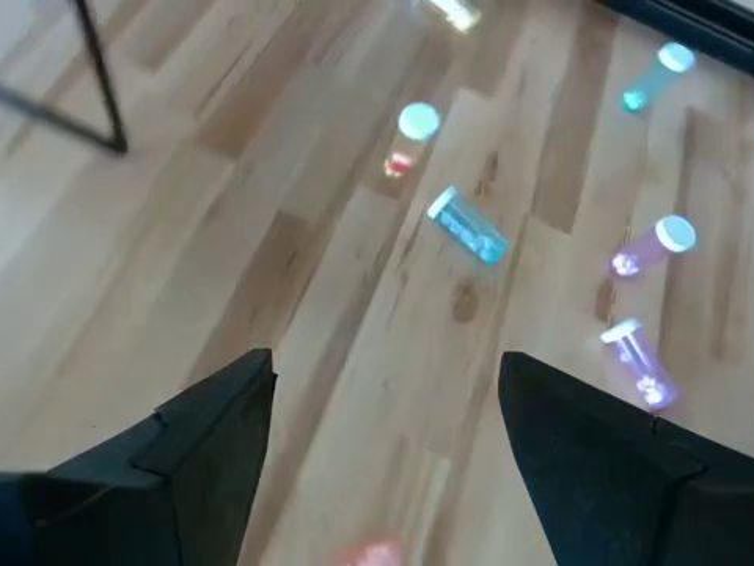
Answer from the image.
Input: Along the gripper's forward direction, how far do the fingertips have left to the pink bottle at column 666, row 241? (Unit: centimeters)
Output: 25.4 cm in the pointing direction.
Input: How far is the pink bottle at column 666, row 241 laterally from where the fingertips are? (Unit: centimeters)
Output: Maybe 21.5 cm right.
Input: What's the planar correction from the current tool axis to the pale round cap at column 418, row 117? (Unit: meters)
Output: It's 0.036 m right and 0.046 m up.
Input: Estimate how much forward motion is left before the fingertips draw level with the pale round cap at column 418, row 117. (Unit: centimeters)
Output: Around 27.4 cm to go.
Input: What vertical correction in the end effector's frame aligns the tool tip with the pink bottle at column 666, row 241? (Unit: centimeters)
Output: Go 3.7 cm down.
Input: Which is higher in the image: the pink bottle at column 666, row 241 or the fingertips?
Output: The pink bottle at column 666, row 241 is higher in the image.
